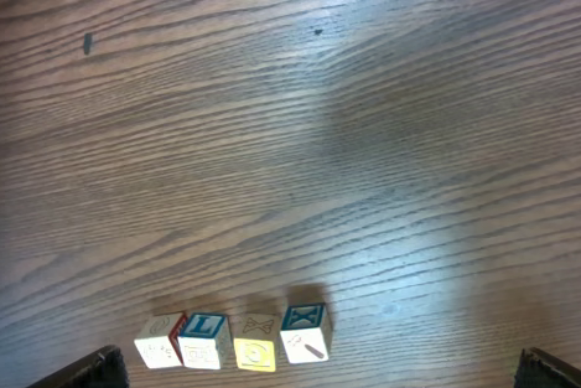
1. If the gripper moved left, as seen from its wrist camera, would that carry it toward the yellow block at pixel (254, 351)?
yes
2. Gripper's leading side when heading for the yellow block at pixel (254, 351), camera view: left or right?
left
